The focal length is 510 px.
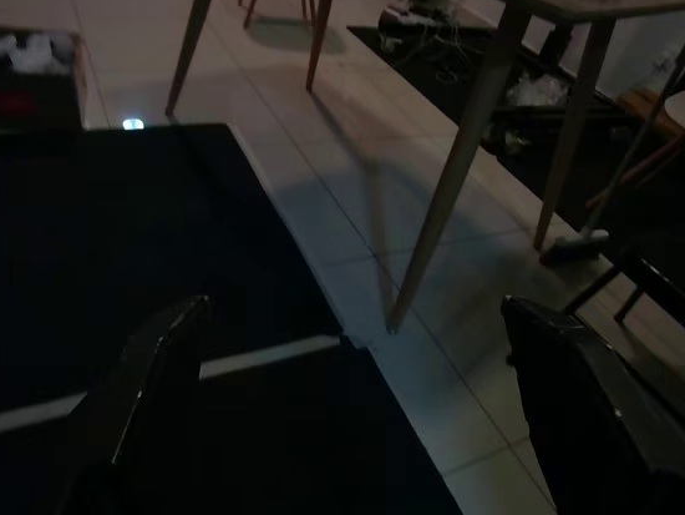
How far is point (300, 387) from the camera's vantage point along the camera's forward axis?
39.55 inches

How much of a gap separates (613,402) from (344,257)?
4.057ft

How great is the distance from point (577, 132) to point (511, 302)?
128.0 cm

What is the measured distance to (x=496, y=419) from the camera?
108.4 cm

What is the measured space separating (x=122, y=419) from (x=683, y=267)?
1.08 m

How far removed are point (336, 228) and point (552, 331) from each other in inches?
51.16

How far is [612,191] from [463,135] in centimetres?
62.2

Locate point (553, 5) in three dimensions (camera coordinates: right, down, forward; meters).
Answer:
(0.285, -0.340, 0.694)

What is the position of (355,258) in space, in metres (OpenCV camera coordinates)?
(0.033, 0.003, 1.318)

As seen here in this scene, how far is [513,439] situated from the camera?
1.06 meters

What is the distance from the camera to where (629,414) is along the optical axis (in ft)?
0.24

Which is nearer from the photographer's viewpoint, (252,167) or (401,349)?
(401,349)

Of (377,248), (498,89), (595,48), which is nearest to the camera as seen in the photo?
(498,89)

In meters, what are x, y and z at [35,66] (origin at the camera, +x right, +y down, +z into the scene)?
(-0.811, -0.504, 1.323)

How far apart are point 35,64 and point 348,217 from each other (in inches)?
36.42

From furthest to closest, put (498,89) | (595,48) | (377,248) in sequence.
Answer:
(377,248) > (595,48) > (498,89)

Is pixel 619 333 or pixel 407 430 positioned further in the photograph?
pixel 619 333

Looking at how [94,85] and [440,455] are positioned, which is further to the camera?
[94,85]

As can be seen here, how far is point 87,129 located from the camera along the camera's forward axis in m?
1.47

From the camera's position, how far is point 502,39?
84.0 cm

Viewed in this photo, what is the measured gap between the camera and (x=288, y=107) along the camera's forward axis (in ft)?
6.04

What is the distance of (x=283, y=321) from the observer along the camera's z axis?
1.11 metres

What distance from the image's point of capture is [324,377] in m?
1.04
